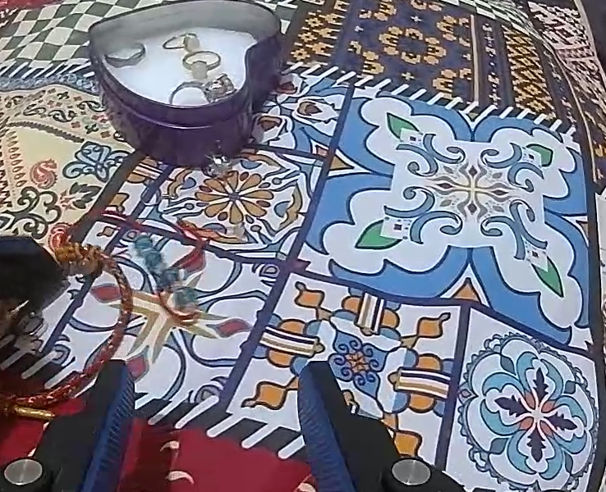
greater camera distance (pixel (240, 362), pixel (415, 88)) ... pixel (415, 88)
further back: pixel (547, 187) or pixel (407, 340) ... pixel (547, 187)
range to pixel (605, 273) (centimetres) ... 20
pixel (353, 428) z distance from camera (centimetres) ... 9
